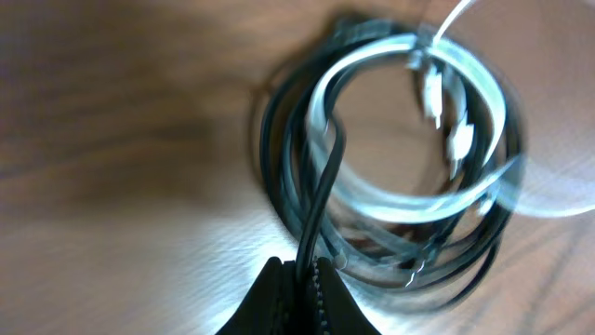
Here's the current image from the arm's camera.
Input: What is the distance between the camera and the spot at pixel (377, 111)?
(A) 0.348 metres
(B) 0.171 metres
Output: (B) 0.171 metres
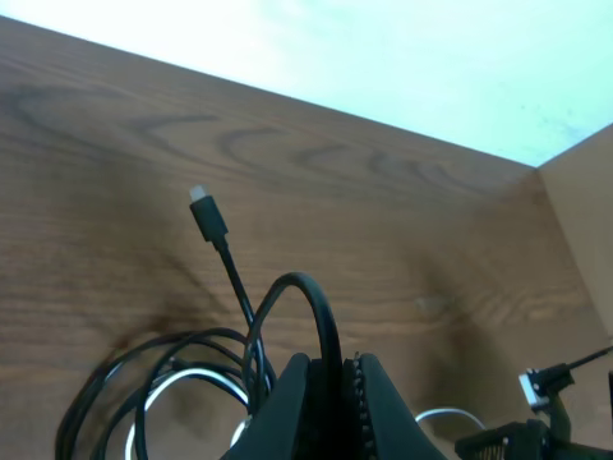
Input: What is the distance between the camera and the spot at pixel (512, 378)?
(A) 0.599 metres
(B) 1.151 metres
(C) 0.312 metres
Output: (A) 0.599 metres
